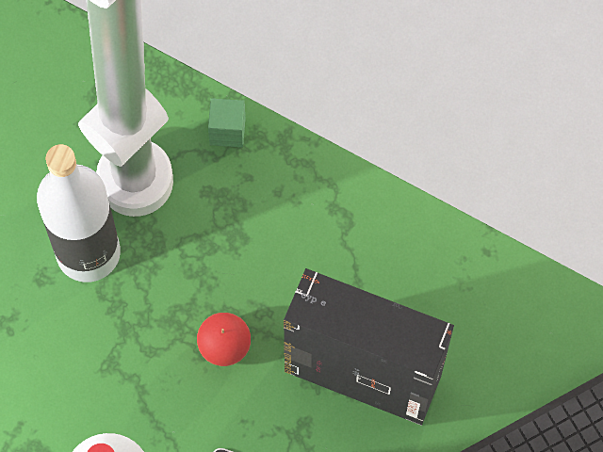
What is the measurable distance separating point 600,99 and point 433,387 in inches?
52.99

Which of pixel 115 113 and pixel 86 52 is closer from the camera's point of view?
pixel 115 113

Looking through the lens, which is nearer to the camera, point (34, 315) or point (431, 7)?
point (34, 315)

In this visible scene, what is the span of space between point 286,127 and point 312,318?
1.213 feet

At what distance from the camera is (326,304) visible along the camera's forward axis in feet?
7.068

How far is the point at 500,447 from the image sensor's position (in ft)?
7.541

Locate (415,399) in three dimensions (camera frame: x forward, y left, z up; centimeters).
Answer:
(223.3, -12.6, -19.1)

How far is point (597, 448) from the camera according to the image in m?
2.298

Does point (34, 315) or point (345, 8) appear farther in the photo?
point (345, 8)

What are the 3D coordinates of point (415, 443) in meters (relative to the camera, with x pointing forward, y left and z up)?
(2.317, -0.129, -0.249)

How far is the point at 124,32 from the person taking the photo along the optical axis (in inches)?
76.04

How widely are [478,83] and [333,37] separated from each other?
10.36 inches

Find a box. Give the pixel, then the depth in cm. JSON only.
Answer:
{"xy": [365, 346], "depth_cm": 213.9}

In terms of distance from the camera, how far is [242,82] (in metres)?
3.486

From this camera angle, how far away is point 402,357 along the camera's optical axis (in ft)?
7.005

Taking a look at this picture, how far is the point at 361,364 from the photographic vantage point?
219.1 cm

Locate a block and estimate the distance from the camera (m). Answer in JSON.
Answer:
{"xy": [226, 122], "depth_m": 2.390}

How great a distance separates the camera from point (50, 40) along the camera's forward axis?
248.4 cm

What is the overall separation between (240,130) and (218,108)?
38 millimetres
